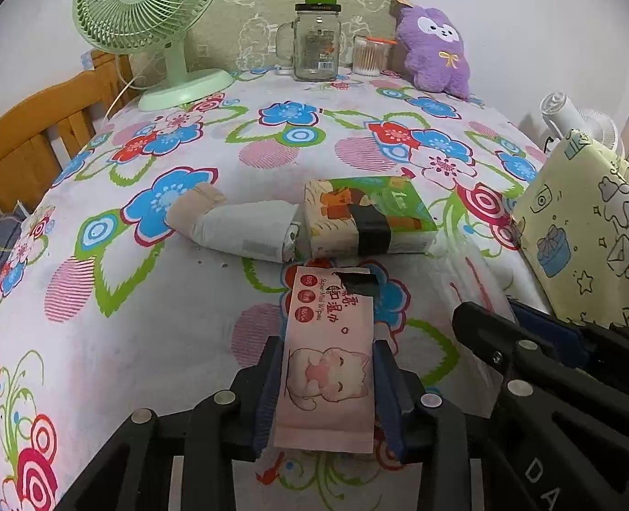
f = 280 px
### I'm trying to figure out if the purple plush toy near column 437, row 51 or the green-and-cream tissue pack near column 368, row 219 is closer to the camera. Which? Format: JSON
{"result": "green-and-cream tissue pack"}

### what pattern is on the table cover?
colourful flowers and leaf outlines

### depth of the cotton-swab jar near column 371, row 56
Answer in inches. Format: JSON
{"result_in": 16.7}

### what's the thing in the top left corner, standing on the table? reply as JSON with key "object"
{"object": "light green desk fan"}

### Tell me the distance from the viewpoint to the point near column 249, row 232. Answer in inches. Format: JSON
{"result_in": 6.0}

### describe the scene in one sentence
A black gripper is at a pink packet with a cartoon animal on it, on a table with a floral cover that also holds other packs, a glass mug jar, a green fan and a purple plush.

